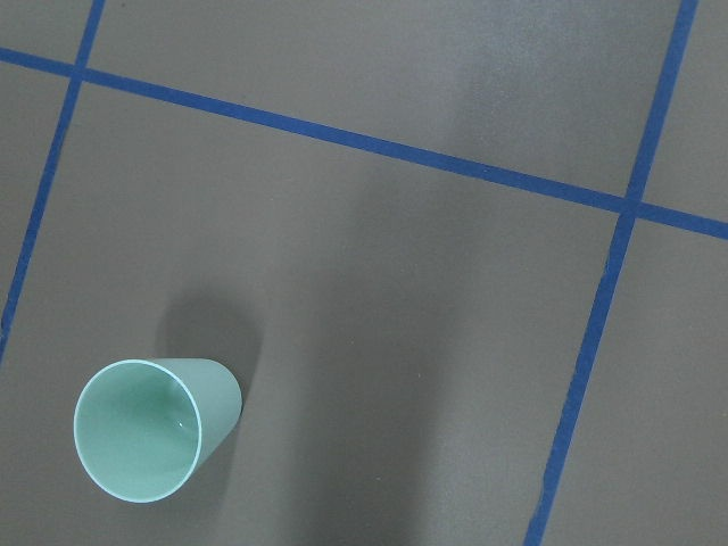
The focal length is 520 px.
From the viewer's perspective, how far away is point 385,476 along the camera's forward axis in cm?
35.0

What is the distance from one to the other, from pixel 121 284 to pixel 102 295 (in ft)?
0.053

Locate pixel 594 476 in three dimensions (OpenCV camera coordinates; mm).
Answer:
(145, 129, 330)

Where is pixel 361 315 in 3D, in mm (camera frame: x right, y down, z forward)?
(-2, 30, 356)

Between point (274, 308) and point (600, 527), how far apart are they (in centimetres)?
25.3

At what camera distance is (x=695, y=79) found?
1.081 ft

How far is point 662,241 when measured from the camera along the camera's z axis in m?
0.329

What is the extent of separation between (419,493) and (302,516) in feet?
0.269

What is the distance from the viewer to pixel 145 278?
380mm

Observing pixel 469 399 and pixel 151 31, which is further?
pixel 151 31

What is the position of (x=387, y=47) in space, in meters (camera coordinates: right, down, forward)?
(0.016, -0.154, 0.360)

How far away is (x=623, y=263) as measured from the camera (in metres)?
0.332

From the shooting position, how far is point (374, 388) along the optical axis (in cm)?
35.3

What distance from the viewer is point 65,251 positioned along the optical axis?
0.391 metres

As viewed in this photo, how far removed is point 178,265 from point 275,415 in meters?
0.128

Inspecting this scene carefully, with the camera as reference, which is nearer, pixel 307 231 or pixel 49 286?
pixel 307 231

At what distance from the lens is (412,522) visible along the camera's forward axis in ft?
1.135

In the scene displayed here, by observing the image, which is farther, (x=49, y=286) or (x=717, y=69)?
(x=49, y=286)

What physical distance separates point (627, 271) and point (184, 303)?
0.299m

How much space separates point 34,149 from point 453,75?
0.316 metres

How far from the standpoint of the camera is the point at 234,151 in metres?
0.374
